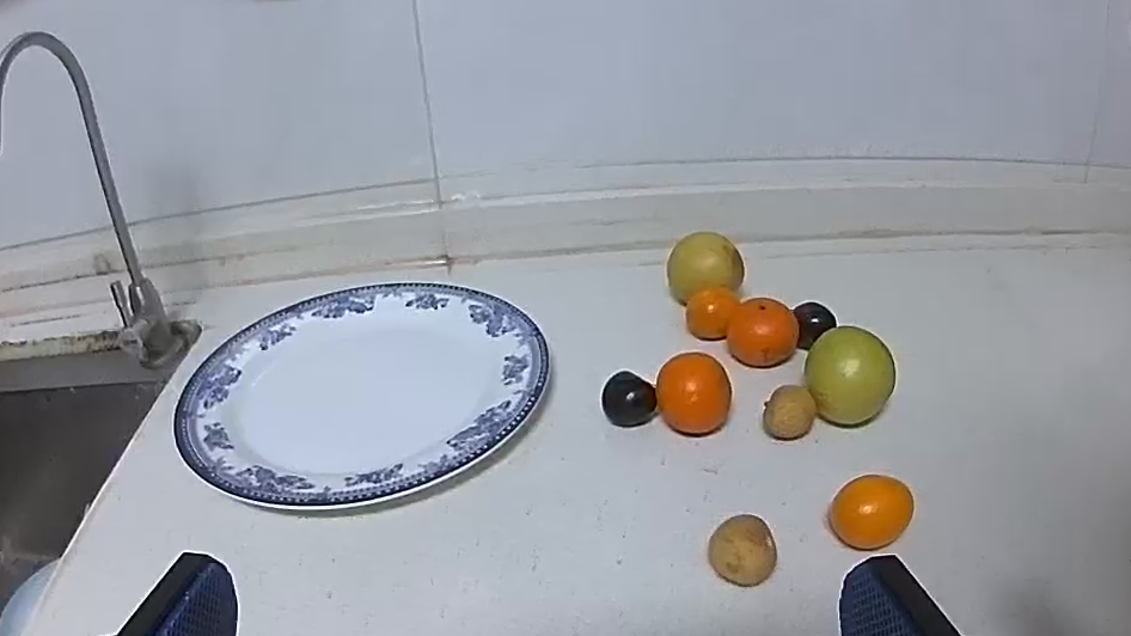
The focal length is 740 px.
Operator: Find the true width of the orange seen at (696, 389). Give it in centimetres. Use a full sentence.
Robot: To fit around the orange seen at (696, 389), the fingers should spread 4 centimetres.
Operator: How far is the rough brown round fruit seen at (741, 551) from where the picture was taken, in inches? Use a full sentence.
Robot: The estimated depth of the rough brown round fruit seen at (741, 551) from the camera is 11 inches.
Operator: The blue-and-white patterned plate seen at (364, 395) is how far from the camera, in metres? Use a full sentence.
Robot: The blue-and-white patterned plate seen at (364, 395) has a depth from the camera of 0.41 metres.
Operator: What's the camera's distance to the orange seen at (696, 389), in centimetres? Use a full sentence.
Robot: The orange seen at (696, 389) is at a depth of 34 centimetres.
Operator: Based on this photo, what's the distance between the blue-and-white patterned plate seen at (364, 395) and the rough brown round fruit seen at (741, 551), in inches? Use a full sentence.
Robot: As the crow flies, the blue-and-white patterned plate seen at (364, 395) to the rough brown round fruit seen at (741, 551) is 9 inches.
